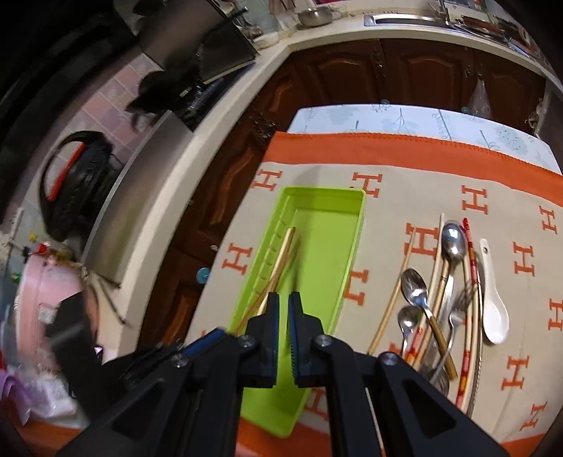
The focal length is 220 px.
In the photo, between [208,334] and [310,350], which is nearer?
[310,350]

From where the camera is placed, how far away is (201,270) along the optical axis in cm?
44.4

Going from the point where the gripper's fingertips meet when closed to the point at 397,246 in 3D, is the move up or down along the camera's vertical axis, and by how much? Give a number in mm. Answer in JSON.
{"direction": "up", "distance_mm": 31}

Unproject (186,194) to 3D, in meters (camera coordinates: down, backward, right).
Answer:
(-0.088, -0.365, -0.178)

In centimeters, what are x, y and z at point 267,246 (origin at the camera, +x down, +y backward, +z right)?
(0.5, -28.2, -1.9)

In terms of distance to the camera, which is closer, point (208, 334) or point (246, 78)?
point (208, 334)

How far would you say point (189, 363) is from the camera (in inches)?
2.51

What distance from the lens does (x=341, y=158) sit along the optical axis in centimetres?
33.5

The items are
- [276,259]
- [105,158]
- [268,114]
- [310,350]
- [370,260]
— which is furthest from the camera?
[268,114]

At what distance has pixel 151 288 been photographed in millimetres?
321

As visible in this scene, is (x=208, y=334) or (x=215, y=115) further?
(x=215, y=115)

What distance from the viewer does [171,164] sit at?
38.2 centimetres

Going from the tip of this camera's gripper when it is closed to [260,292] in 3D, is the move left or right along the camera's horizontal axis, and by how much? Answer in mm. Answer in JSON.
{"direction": "left", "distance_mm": 30}

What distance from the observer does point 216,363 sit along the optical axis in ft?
0.211

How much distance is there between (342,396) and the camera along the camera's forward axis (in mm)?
51

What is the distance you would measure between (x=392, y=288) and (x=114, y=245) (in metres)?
0.440

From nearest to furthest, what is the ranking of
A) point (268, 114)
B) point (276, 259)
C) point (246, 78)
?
1. point (276, 259)
2. point (246, 78)
3. point (268, 114)

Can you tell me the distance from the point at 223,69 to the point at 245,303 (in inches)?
34.93

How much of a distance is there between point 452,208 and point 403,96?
71.1cm

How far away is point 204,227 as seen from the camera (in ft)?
1.448

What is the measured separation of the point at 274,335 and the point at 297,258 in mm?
207

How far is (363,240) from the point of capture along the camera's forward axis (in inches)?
10.45

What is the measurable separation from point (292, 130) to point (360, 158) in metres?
0.191

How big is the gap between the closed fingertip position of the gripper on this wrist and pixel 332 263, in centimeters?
15.3

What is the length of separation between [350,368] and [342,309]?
188 mm

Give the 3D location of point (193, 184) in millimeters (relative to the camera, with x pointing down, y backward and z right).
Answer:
(-109, -374, -169)

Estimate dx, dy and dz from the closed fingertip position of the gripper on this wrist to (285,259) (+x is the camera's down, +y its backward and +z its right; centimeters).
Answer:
(-1.2, -16.7, 0.3)
